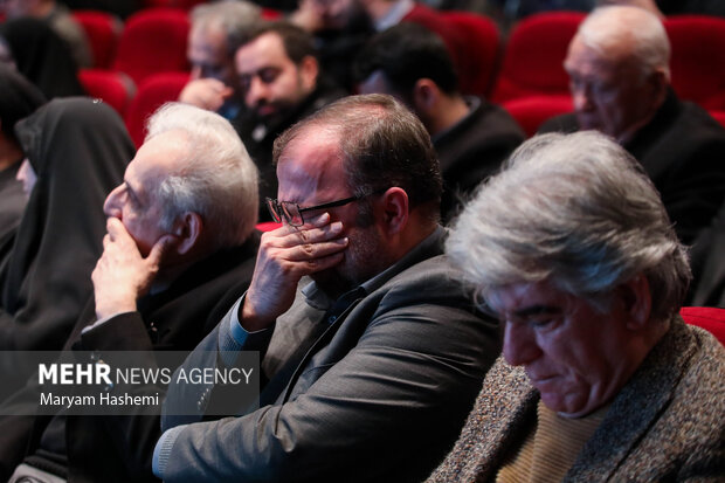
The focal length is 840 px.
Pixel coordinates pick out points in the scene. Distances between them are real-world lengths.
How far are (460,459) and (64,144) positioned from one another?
4.26 ft

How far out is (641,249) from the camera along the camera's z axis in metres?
1.05

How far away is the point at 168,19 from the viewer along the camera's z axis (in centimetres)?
449

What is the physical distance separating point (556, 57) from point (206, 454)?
2835 mm

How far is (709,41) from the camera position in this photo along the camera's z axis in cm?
312

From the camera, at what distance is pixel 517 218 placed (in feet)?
3.52

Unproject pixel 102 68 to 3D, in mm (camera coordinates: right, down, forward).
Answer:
(-1487, -989, 4812)

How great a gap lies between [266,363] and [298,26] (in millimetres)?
2084

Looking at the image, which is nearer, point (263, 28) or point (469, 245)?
point (469, 245)

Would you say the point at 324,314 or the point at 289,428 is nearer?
the point at 289,428

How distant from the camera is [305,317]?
1.57 metres

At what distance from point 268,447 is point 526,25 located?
291cm

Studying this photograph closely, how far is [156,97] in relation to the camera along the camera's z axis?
3488mm

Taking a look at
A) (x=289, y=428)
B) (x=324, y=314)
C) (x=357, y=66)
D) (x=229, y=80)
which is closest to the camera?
(x=289, y=428)

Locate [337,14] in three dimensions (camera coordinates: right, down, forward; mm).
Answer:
(-123, -1113, 4133)

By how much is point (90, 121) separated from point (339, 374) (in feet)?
3.65

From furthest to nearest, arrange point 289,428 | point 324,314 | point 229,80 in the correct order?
1. point 229,80
2. point 324,314
3. point 289,428

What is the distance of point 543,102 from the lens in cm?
309

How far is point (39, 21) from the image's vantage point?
13.3 feet

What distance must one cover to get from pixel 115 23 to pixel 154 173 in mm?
3437

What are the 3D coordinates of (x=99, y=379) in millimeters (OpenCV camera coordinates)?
(-516, 271, 1656)

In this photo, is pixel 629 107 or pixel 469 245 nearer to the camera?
pixel 469 245

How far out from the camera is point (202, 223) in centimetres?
178
